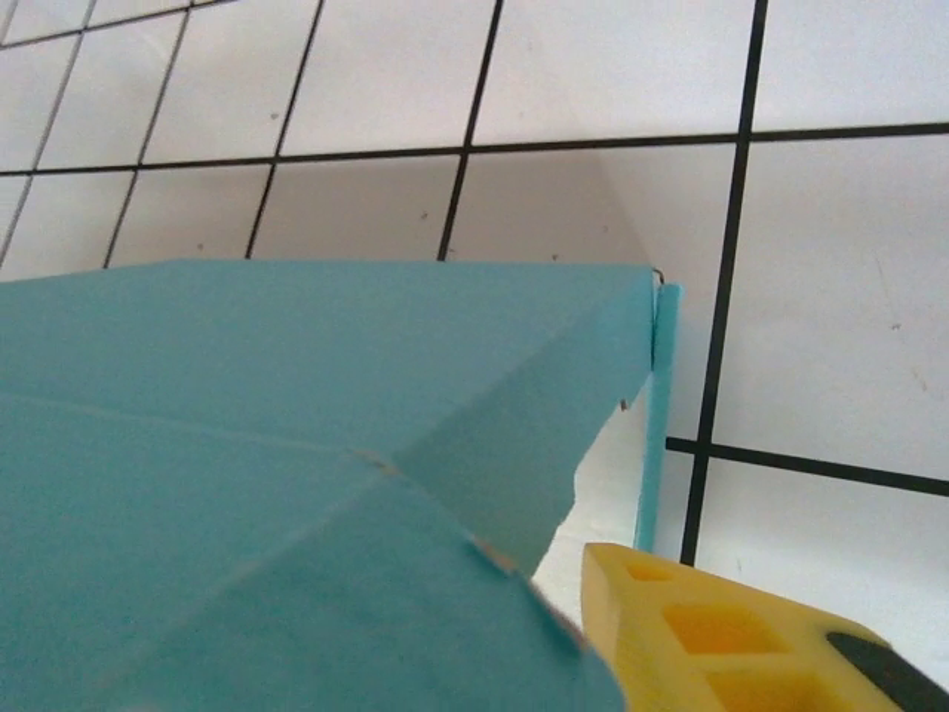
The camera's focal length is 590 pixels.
> Is the turquoise card near (298, 386) less than 20 millimeters from the gripper's fingertips?
A) Yes
B) No
B
